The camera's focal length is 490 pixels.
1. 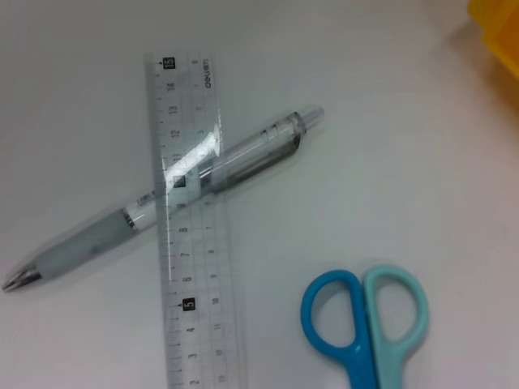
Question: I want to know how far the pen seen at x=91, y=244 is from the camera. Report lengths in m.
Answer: 0.197 m

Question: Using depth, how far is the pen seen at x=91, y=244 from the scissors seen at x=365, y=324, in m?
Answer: 0.114 m

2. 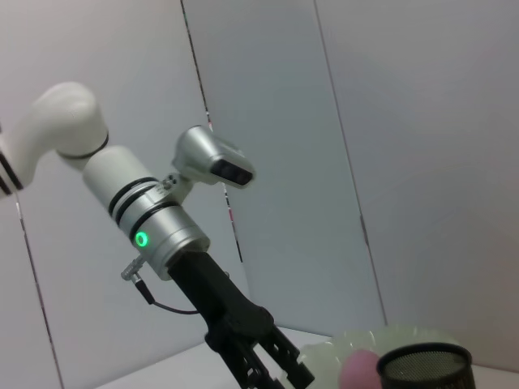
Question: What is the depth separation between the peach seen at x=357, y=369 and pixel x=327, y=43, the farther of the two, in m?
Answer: 0.124 m

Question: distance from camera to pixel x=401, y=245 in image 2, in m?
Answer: 0.697 m

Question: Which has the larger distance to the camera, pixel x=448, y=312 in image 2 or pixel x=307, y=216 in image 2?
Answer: Pixel x=307, y=216 in image 2

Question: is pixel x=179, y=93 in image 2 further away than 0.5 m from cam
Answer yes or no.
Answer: Yes

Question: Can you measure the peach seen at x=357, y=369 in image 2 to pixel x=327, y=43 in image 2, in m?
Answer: 0.455 m

